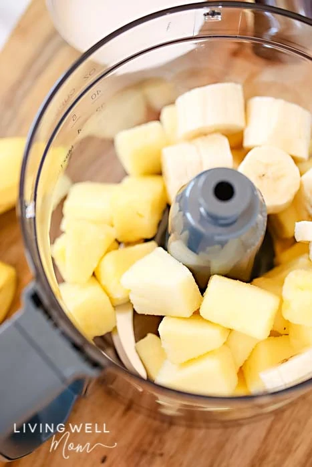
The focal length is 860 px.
Input: Distance of the banana chunk at pixel (194, 160) from the lens (cm)? A rough figure will do. Digits only.
Output: 41
Input: How long is the pineapple chunk at pixel (202, 374) from one end to the other (cm)? A rough figure will do. Digits only.
Output: 3
Input: How long is the banana chunk at pixel (194, 160) at its longest point (cm)? A rough figure will do. Digits only.
Output: 3
